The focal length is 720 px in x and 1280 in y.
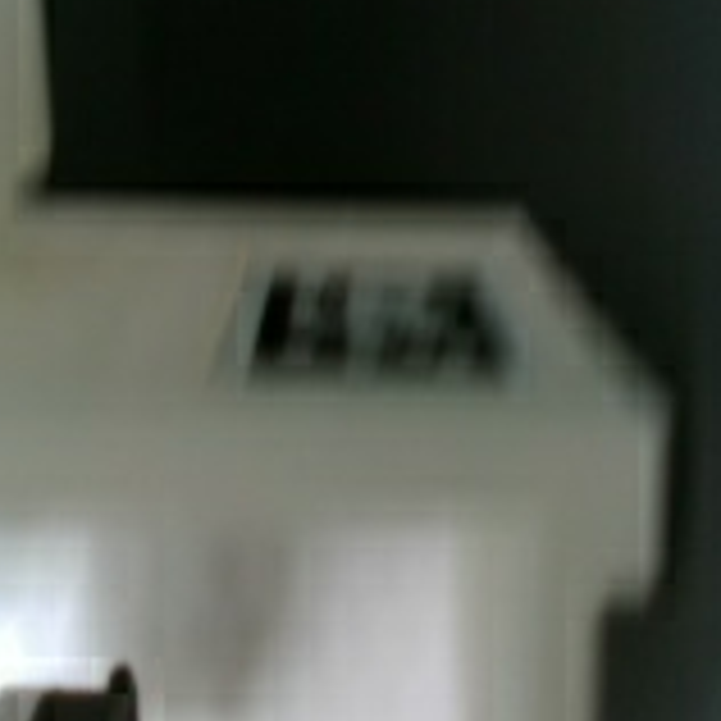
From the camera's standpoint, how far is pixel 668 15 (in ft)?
0.275

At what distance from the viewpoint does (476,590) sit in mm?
94

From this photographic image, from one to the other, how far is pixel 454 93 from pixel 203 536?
44 millimetres

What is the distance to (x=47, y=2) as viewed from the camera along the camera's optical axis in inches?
3.27

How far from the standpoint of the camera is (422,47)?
84 mm

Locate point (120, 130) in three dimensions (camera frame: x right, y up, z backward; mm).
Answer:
(-28, 15, -85)

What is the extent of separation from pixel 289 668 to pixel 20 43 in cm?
5.3

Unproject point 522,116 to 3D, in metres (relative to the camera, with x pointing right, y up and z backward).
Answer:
(0.019, 0.016, -0.085)

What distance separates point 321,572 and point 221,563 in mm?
13

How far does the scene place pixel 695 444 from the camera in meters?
0.092

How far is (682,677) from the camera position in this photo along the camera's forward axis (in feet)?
0.320

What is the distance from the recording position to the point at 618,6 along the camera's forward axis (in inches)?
3.29

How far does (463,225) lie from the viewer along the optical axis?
8.7 cm

